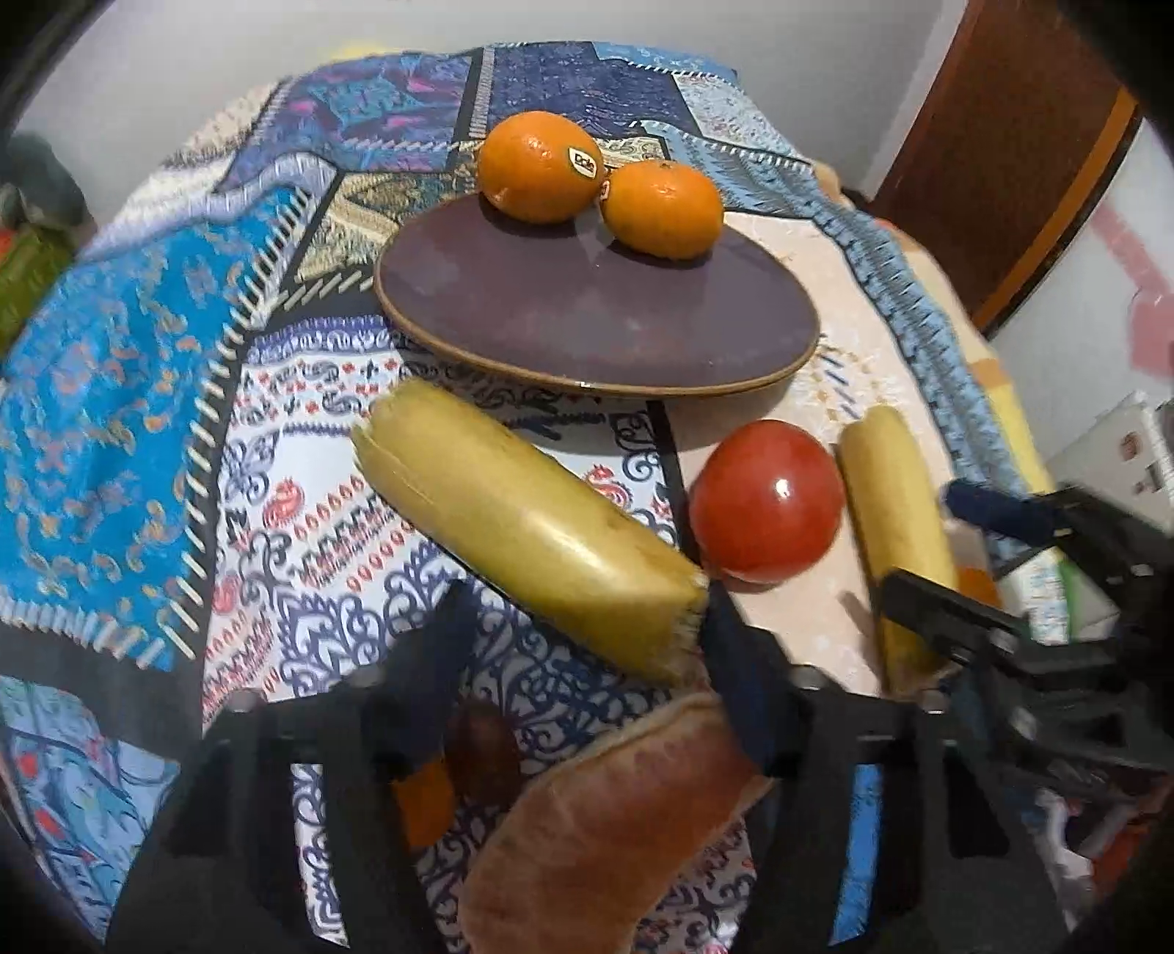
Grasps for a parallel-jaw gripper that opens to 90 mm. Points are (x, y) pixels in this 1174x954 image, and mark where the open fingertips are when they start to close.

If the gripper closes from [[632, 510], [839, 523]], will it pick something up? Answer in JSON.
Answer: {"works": true}

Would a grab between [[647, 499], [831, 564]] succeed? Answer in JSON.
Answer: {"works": true}

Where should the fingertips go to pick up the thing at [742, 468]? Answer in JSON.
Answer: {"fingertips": [[619, 487], [850, 529]]}

